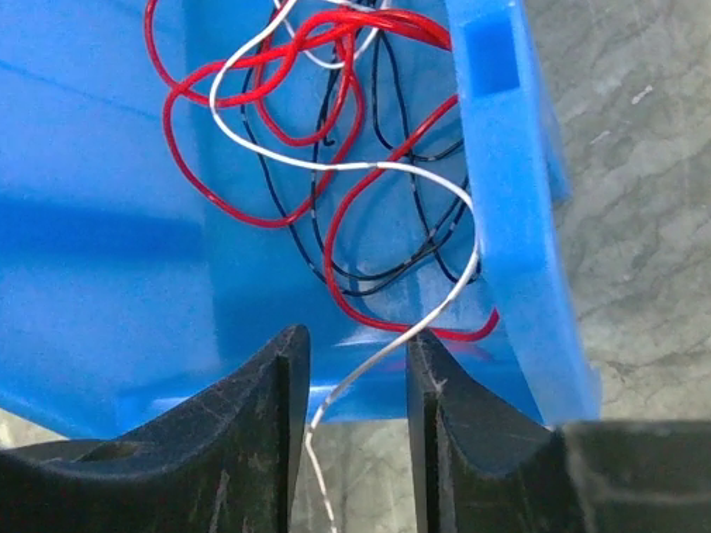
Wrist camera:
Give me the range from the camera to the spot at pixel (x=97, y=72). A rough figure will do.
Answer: About 21 cm.
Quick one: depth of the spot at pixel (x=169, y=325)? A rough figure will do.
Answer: About 22 cm.
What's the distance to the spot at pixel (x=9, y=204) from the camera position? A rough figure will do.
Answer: About 17 cm.
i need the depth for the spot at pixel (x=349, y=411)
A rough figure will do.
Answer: About 18 cm.
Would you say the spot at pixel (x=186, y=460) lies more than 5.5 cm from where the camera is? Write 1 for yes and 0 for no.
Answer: 1
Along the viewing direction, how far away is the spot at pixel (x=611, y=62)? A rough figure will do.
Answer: About 19 cm.
